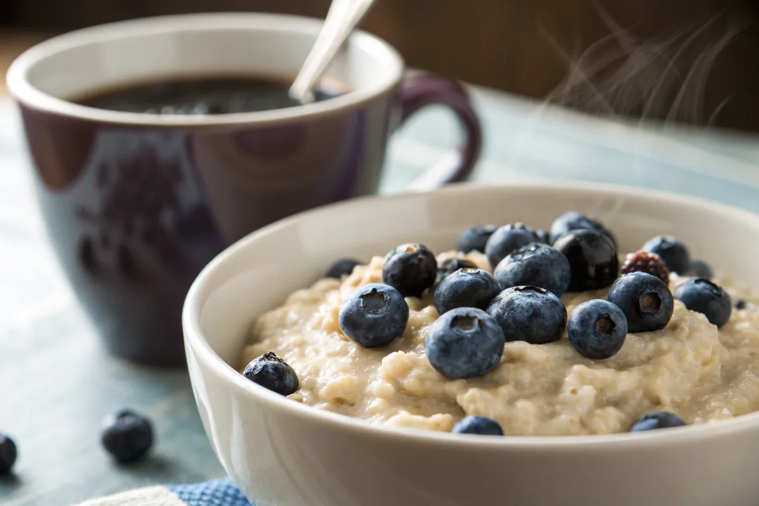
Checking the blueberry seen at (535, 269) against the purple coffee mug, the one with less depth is the blueberry.
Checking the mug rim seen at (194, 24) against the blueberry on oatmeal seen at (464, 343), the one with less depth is the blueberry on oatmeal.
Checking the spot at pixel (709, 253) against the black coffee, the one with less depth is the spot at pixel (709, 253).
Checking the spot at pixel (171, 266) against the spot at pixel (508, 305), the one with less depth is the spot at pixel (508, 305).
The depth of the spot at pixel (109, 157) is 13.2 inches.
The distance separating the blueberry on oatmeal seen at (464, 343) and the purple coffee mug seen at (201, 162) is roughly 3.9 inches.
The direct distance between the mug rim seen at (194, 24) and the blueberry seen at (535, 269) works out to 6.4 inches.
